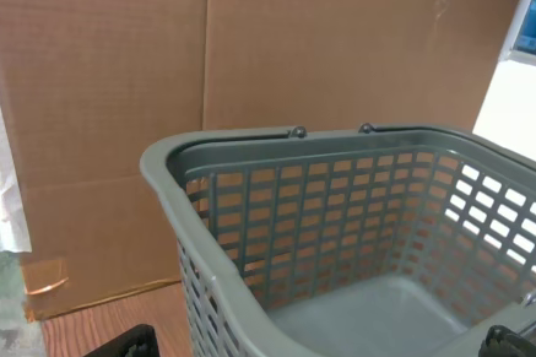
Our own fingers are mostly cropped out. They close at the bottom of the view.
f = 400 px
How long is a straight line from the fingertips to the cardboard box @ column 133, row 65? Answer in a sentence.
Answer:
The cardboard box @ column 133, row 65 is located 409mm from the end effector's fingertips.
